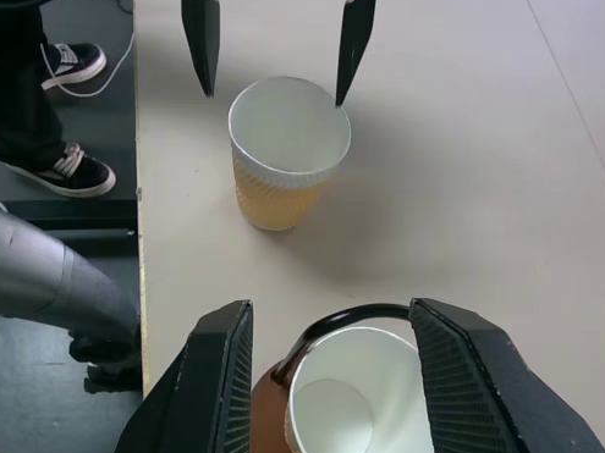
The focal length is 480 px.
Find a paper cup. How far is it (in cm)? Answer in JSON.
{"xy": [289, 127], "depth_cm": 31.9}
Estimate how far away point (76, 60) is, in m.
1.11
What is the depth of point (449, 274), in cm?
35.9
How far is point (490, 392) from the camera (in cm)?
6.7
